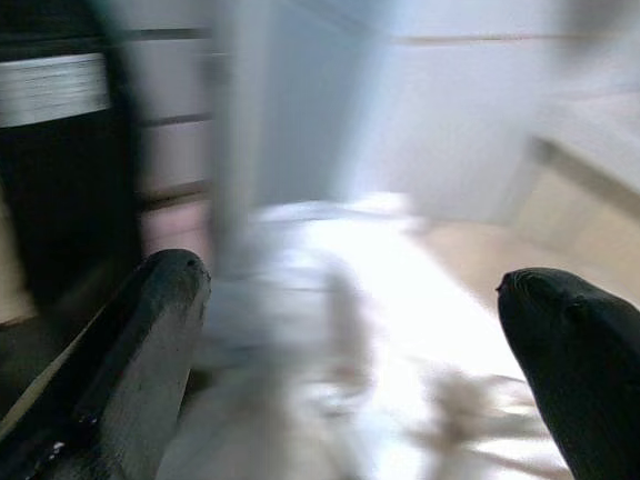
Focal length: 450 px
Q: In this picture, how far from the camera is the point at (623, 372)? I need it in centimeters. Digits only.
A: 6.6
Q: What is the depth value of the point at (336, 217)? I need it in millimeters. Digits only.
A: 279
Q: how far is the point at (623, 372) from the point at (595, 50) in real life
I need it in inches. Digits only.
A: 14.0
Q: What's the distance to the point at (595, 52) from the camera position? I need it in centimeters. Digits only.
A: 33.9
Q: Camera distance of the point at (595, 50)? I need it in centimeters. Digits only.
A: 33.7
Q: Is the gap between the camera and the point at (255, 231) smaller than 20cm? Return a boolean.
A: False
